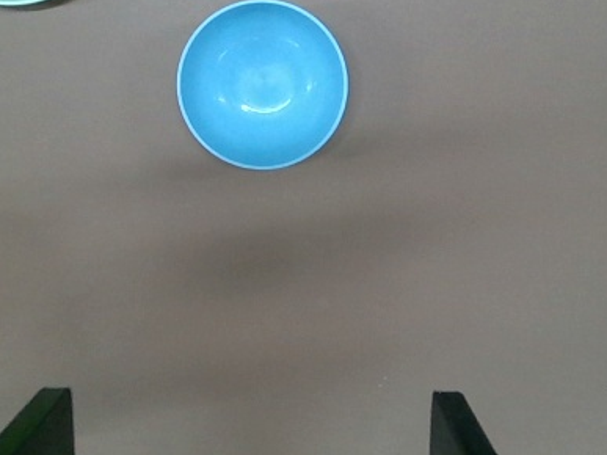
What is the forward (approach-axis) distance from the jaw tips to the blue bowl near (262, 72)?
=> 0.357 m along the approach axis.
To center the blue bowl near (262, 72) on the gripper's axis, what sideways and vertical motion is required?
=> Move 0.016 m left and 0.117 m up.
